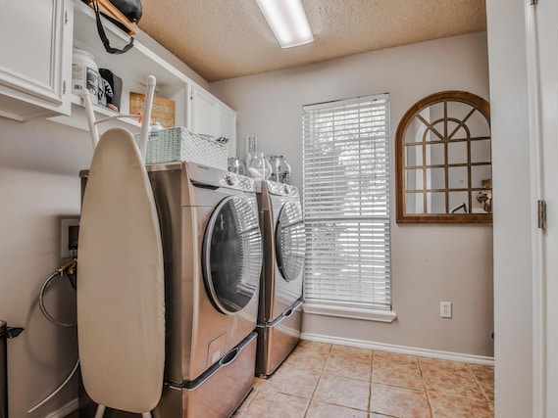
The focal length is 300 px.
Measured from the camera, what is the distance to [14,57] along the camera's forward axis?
1034 mm

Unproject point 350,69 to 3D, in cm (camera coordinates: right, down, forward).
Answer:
(60, -119, 256)

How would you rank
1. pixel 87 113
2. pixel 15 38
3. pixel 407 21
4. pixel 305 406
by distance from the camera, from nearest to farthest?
pixel 15 38, pixel 87 113, pixel 305 406, pixel 407 21

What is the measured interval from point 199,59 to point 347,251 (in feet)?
6.73

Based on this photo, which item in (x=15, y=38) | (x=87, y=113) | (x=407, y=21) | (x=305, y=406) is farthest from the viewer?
(x=407, y=21)

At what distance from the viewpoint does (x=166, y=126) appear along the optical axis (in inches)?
81.3

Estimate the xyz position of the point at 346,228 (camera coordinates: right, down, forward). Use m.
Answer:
(0.56, 0.16, 2.53)

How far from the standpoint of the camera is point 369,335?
8.00 feet

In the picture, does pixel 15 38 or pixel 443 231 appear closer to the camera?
pixel 15 38

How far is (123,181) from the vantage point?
3.76 ft

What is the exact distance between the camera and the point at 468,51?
2.28 metres

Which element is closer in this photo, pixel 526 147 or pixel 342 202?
pixel 526 147

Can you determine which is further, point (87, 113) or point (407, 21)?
point (407, 21)

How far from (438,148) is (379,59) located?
0.88 m

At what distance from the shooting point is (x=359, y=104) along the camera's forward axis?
8.25 ft

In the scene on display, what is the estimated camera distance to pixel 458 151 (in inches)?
90.0

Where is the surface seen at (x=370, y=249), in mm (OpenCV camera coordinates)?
(736, 327, 2460)

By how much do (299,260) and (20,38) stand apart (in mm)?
1979

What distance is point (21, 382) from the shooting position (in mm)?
1328

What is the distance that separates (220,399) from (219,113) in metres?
2.14

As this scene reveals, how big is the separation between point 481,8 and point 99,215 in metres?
2.56

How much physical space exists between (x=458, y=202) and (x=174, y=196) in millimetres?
2045

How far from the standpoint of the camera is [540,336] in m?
1.05
